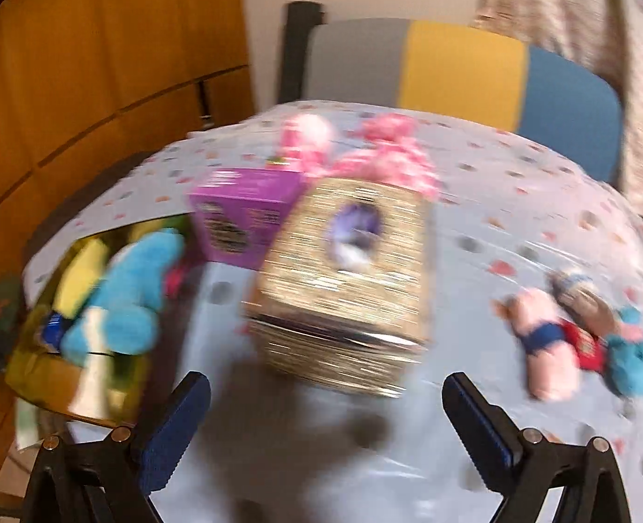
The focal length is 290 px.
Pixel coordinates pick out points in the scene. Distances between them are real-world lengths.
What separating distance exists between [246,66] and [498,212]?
1.412 metres

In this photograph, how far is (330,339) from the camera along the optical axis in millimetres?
160

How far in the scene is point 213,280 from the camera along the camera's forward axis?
317mm

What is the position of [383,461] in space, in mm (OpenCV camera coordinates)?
(47, 150, 175)

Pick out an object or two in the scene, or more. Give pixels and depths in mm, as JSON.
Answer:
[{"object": "purple box", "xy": [242, 214], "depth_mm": 266}, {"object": "small pink plush", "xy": [543, 351], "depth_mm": 204}, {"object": "glittery tissue box", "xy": [345, 285], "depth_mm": 170}, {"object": "pink spotted plush", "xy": [394, 164], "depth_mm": 250}]

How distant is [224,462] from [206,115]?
4.456 ft

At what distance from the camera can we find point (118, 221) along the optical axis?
465 mm

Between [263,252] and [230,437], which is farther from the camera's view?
[263,252]

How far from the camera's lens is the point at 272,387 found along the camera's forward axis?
0.224 meters

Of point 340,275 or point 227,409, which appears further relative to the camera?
point 227,409

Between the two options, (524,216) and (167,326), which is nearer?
(167,326)

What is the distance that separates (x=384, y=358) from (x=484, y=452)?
0.097 meters

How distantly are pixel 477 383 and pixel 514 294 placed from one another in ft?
0.432

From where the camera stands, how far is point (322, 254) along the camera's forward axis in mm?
188

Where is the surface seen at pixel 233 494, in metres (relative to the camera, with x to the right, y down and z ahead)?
(-0.068, 0.173, 0.155)

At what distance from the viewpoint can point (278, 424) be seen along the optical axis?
0.658ft

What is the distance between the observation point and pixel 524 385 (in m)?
0.207

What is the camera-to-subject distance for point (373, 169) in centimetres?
26.1
